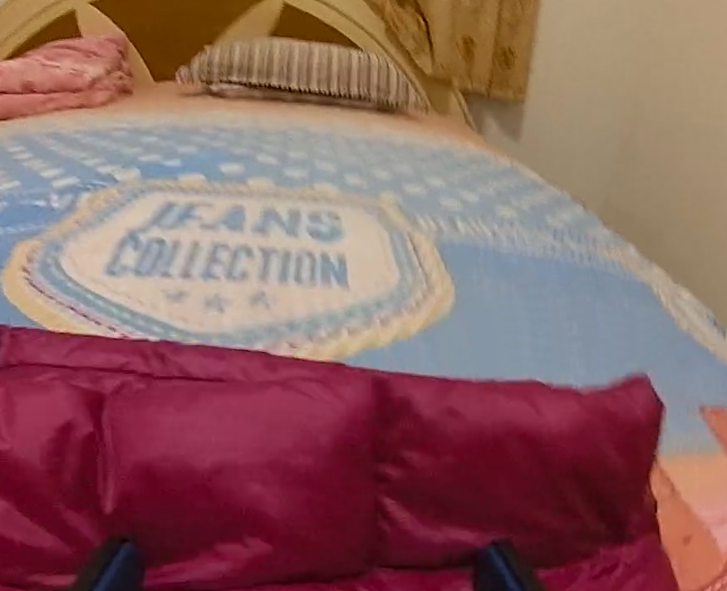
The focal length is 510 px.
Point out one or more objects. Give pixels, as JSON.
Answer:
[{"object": "magenta quilted jacket", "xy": [237, 492]}]

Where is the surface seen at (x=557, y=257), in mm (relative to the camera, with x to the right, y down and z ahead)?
(201, -47, 504)

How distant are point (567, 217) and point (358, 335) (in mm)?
507

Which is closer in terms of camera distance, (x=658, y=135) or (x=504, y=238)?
(x=504, y=238)

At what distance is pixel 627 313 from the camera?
0.421 m

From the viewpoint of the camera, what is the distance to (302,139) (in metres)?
0.790

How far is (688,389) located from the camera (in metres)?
0.326

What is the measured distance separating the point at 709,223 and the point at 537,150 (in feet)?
2.270

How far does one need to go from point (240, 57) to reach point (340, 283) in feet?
3.631

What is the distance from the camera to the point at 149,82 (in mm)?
1436

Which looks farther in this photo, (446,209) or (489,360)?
(446,209)

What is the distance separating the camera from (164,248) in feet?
1.181

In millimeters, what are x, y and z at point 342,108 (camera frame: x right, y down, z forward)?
(-41, -482, 1245)

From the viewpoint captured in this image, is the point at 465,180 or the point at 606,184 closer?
the point at 465,180

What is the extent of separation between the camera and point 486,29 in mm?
1491

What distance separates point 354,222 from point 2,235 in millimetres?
310

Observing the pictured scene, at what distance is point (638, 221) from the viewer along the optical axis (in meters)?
1.609

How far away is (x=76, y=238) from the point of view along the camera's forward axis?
0.355 meters
